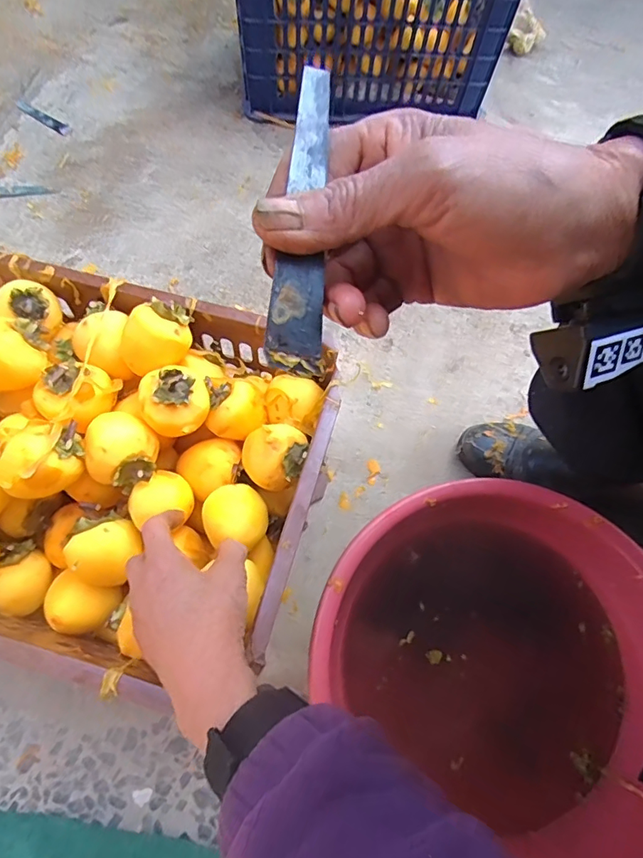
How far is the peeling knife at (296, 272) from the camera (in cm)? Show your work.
Edge pixels: (306, 65), (292, 371)
Physical size across the view ≈ 11.6 cm
Size in pixels = √((306 - 292)² + (371 - 65)²) = 306 px
Focal length ≈ 500 px
Distance = focal length · physical size / size in pixels = 500 · 11.6 / 306 = 19.0 cm
